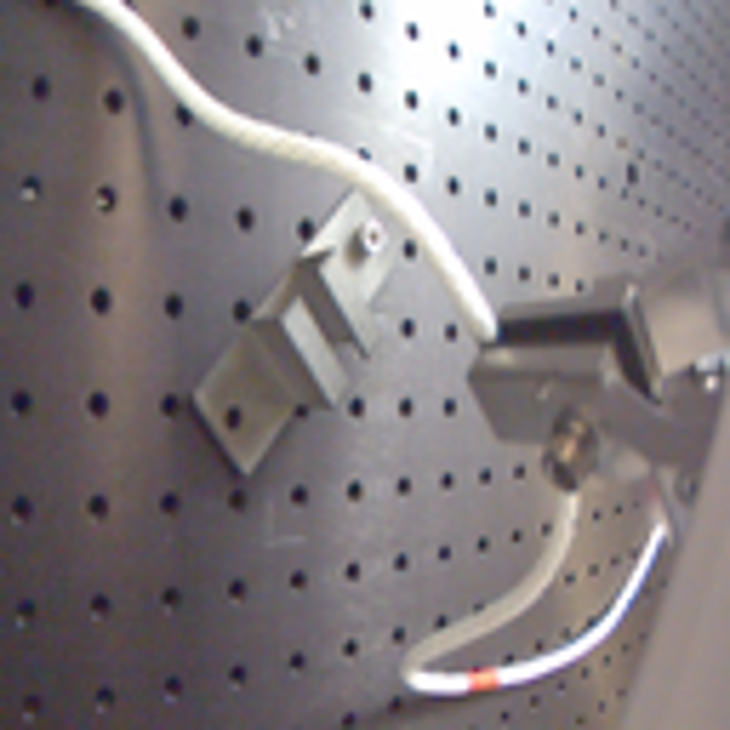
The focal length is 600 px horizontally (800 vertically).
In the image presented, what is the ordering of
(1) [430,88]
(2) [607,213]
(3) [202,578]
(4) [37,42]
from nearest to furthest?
(4) [37,42] < (3) [202,578] < (1) [430,88] < (2) [607,213]

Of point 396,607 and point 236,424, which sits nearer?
point 236,424

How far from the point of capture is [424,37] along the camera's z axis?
24.6 centimetres

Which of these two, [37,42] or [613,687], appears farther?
[613,687]

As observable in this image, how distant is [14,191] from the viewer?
154 millimetres

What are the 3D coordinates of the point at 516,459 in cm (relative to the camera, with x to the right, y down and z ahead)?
(7.0, 3.3, 28.4)

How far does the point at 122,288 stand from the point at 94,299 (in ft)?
0.043

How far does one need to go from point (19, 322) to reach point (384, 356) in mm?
135

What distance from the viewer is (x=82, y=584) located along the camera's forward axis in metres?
0.169

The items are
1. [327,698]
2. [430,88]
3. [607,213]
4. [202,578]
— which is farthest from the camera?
[607,213]

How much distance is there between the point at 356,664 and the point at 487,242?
15.1cm

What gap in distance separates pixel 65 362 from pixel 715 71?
0.522 meters

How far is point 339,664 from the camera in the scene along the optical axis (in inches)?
8.90

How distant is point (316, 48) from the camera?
0.703ft

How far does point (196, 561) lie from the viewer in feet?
0.629

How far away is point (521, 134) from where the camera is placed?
283 mm

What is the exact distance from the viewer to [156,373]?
18.3 cm

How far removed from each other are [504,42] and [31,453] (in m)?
0.248

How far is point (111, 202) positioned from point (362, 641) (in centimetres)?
15.6

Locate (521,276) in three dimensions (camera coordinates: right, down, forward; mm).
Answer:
(75, -35, 292)

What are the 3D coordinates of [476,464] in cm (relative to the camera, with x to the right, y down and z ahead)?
(4.8, 3.2, 26.7)

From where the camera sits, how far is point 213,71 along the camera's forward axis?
0.191 metres

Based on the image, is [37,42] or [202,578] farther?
[202,578]
